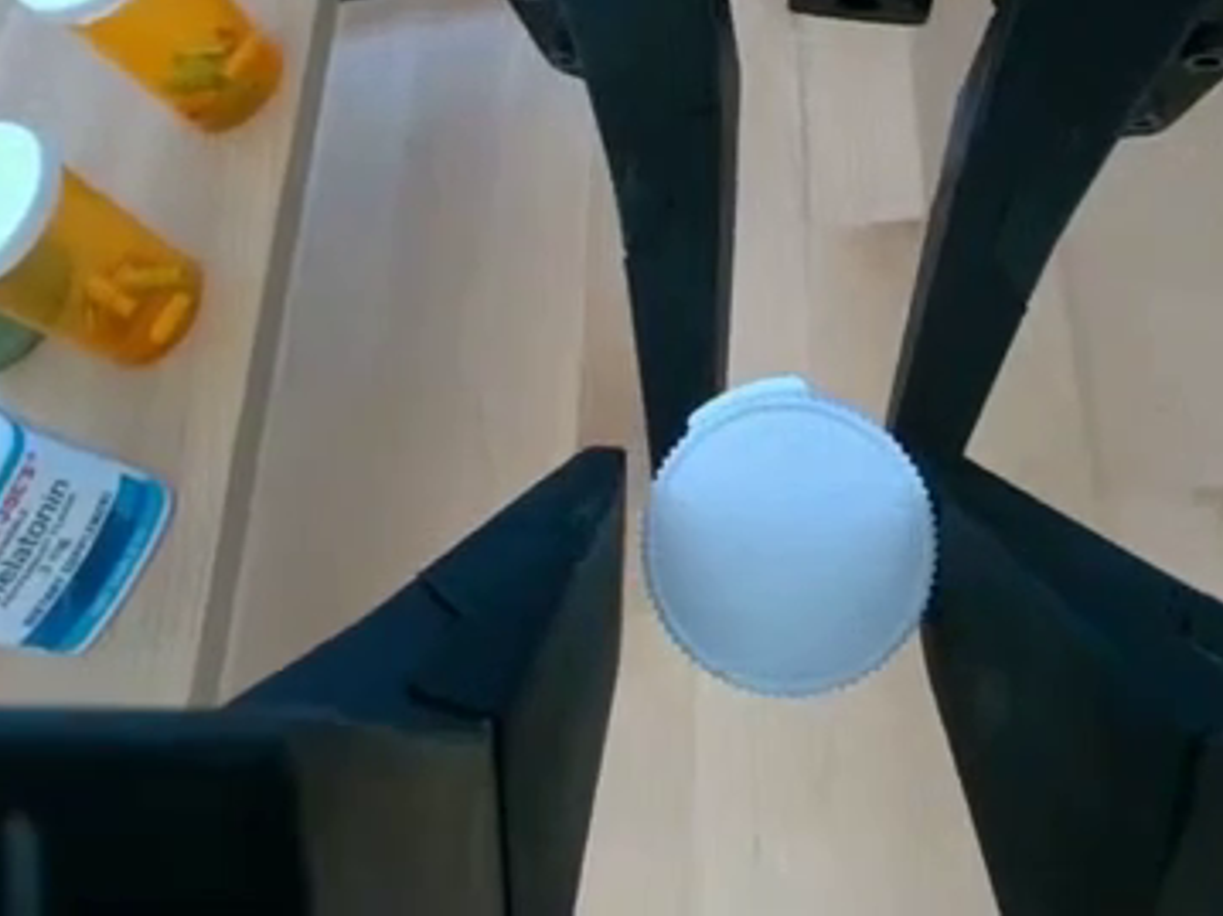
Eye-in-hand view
The real-world width of the white cap near (788,526) is close to 1.0 inches.
